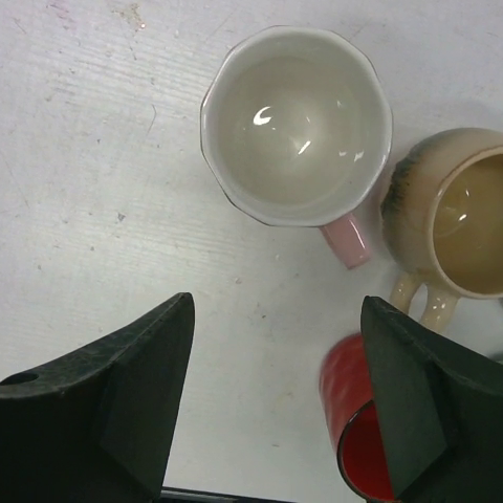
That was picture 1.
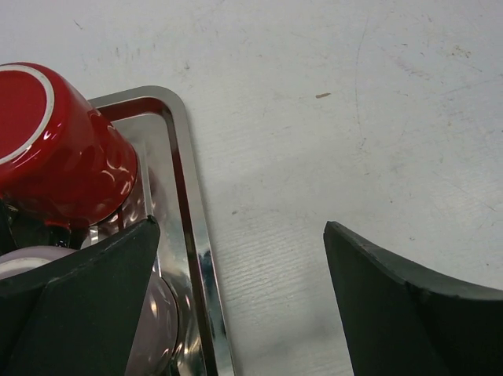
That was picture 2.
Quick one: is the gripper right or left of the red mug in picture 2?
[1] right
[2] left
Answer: [1] right
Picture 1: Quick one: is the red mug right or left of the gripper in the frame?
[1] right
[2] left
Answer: [1] right
